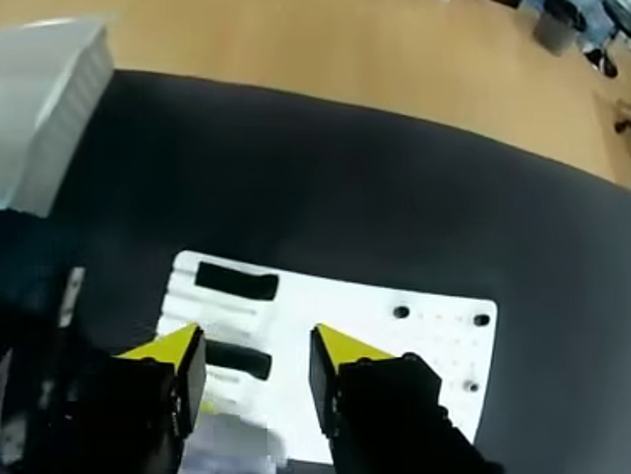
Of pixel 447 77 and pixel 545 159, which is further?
pixel 447 77

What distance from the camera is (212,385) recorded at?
273 mm

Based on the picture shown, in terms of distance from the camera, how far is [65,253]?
0.976 ft

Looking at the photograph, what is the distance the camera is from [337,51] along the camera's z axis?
1314mm

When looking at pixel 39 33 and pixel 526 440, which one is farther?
pixel 39 33

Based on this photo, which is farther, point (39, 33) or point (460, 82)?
point (460, 82)

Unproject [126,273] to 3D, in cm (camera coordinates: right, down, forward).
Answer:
(-17.3, 3.7, 29.7)

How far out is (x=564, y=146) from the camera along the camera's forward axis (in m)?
1.265

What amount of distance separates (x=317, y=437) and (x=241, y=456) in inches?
7.53

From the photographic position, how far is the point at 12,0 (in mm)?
1382

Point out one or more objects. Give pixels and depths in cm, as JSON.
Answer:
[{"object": "case", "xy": [229, 459], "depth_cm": 10.3}]

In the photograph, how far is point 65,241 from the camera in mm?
300

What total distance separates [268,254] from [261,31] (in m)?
1.356

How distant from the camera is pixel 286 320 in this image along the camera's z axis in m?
0.292

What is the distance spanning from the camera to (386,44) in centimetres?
133.9

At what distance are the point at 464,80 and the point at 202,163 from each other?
1363mm

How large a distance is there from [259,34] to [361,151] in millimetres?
1264

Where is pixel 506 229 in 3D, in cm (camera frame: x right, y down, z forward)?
(19.8, -0.3, 33.2)
